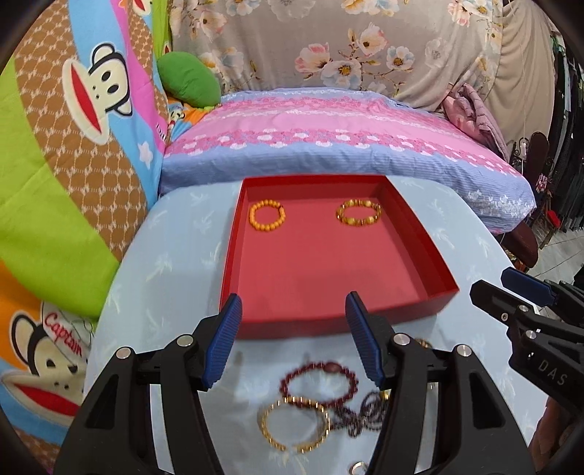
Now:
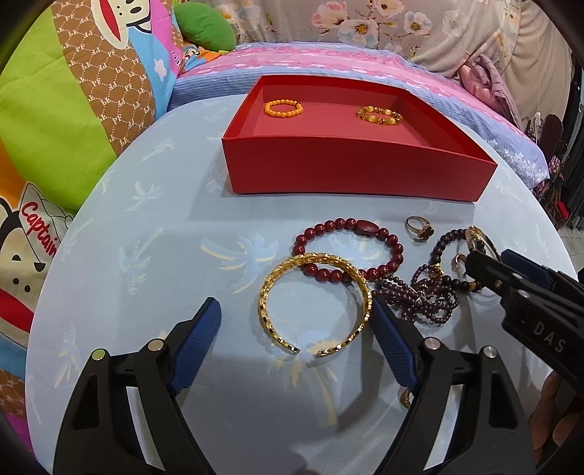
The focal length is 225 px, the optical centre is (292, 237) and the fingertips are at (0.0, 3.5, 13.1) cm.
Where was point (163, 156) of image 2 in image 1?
[164, 277]
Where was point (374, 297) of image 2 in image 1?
[332, 423]
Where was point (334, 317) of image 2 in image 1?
[309, 430]
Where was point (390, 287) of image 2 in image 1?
[342, 417]
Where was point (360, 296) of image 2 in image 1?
[324, 420]
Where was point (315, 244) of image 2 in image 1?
[295, 382]
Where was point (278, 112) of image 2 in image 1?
[262, 225]
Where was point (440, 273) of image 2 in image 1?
[383, 399]
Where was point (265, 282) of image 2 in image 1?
[263, 414]
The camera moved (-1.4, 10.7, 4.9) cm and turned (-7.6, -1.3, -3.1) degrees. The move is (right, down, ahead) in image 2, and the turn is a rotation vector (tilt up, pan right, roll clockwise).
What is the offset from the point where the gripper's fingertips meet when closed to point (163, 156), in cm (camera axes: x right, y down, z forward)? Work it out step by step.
In image 1: (164, 277)
Lens distortion: too large to triangulate
Depth ~ 21.9 cm
Right of the camera ~ -15.0 cm
Down from the camera ~ -9.4 cm
From the fingertips = (right, down, depth) - fingertips = (-15.0, -9.4, 21.9) - (0.0, 3.5, 13.1) = (-15.0, -12.9, 8.8) cm
Between the fingers? no
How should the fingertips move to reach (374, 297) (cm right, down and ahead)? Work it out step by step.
In image 1: (332, 423)
Lens distortion: too large to triangulate
Depth ~ 11.2 cm
Right of the camera ~ 4.4 cm
Down from the camera ~ 3.2 cm
From the fingertips = (right, down, depth) - fingertips = (4.4, 3.2, 11.2) - (0.0, 3.5, 13.1) = (4.4, -0.3, -1.9) cm
Between the fingers? maybe
